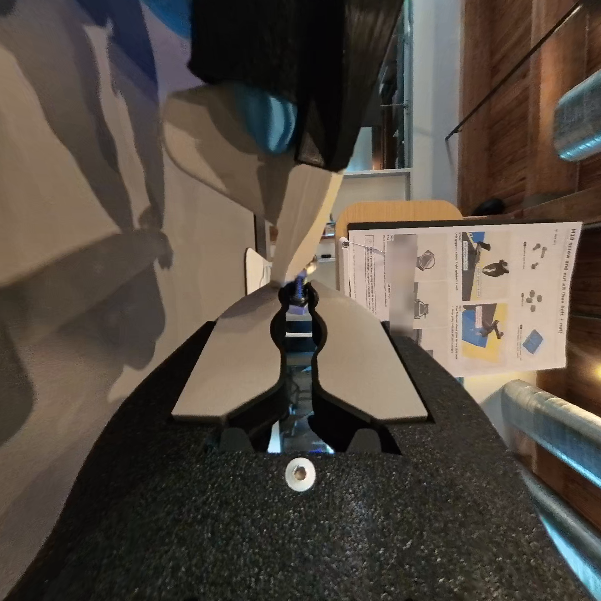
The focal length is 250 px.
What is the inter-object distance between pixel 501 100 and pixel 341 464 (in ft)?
16.109

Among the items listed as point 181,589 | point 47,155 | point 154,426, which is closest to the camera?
point 181,589

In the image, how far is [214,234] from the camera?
0.834 ft

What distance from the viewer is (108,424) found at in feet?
0.199

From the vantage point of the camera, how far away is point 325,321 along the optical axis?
0.095 m

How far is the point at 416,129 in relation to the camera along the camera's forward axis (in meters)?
3.653

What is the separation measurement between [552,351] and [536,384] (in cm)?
299.4

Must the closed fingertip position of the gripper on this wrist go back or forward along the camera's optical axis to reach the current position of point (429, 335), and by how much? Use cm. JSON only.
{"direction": "forward", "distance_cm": 32.5}

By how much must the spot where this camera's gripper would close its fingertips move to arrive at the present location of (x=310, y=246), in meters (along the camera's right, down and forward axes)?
(0.005, -0.011, -0.046)

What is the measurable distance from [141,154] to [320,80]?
132 mm

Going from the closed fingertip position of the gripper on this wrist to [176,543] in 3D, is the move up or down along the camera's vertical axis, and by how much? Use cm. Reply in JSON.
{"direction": "down", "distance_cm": 4.9}

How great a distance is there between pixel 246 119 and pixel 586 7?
14.001 feet

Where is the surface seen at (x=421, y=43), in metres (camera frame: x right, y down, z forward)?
(1.701, -3.629, 3.554)

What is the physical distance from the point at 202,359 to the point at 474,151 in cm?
477.8

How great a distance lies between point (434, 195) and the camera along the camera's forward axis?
373.0cm

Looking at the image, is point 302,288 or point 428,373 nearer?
point 428,373

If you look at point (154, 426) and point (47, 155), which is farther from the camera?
point (47, 155)

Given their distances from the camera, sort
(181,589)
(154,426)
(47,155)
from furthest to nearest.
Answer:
(47,155), (154,426), (181,589)

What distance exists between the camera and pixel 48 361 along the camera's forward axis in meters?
0.091

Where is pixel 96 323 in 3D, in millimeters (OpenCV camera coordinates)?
(-90, 10, 111)

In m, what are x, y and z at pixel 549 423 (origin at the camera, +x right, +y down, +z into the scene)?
(2.092, 1.034, 2.116)

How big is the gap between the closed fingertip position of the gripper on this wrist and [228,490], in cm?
10.7

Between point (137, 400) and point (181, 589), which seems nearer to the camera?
point (181, 589)

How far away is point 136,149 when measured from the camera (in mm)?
141

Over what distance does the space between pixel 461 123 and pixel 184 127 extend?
172.69 inches

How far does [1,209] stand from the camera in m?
0.078

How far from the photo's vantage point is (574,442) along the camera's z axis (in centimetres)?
192.0
